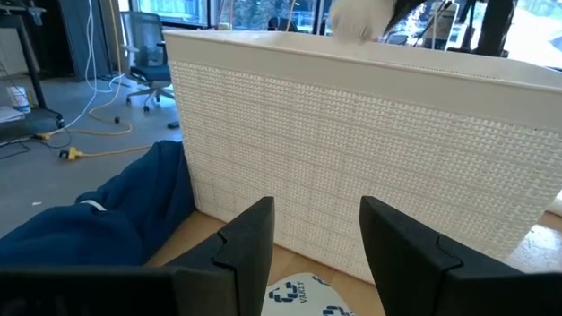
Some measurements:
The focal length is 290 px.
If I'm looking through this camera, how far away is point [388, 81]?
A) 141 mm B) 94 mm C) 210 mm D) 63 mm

C)

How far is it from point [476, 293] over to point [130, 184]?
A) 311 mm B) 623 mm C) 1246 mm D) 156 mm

A)

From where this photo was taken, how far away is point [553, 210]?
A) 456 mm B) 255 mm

A)

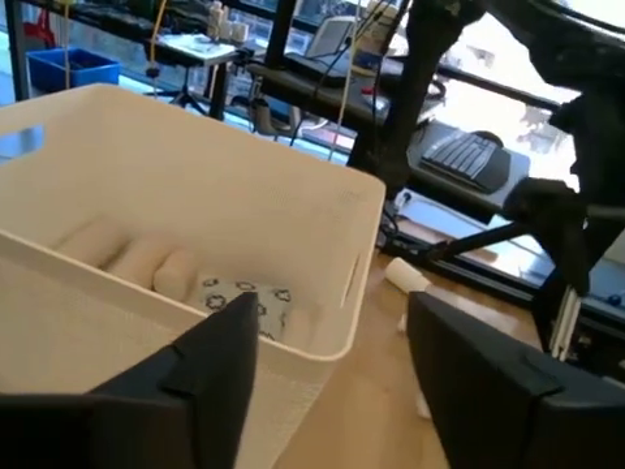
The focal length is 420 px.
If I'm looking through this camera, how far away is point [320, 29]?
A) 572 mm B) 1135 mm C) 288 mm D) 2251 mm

D)

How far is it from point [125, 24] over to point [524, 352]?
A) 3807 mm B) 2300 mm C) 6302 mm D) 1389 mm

B)

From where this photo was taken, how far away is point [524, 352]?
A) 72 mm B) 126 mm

A)

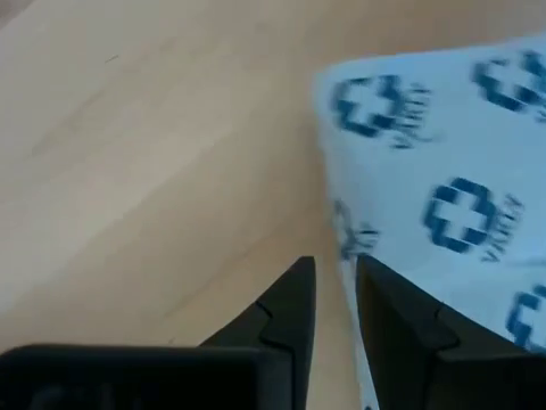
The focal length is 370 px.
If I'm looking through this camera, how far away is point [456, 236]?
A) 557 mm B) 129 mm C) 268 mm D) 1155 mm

B)

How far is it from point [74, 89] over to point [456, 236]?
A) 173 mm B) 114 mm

A)

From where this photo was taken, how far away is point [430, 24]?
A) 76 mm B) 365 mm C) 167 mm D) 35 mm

C)

